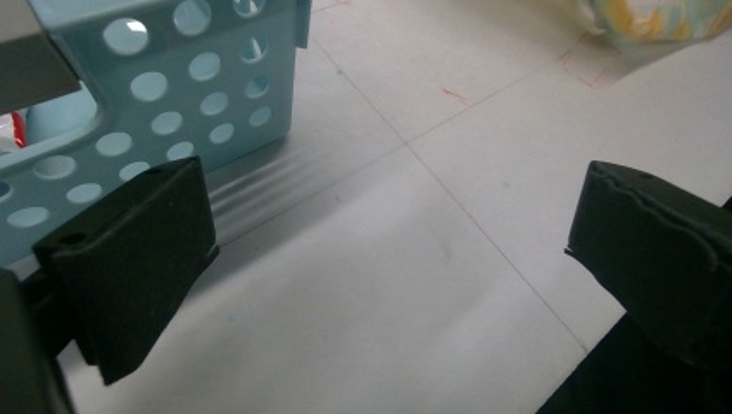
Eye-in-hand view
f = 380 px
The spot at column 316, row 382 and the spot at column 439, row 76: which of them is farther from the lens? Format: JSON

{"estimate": "spot at column 439, row 76"}

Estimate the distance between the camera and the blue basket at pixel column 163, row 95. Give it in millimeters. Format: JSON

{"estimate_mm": 102}

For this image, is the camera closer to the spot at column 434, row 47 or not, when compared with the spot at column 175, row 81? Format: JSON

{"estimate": false}

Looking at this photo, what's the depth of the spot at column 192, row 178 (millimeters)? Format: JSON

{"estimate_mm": 79}

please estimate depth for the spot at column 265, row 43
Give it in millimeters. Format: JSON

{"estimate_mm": 110}

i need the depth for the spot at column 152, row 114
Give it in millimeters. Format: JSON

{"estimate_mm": 105}

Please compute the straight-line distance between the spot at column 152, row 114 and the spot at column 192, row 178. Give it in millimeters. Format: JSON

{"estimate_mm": 41}

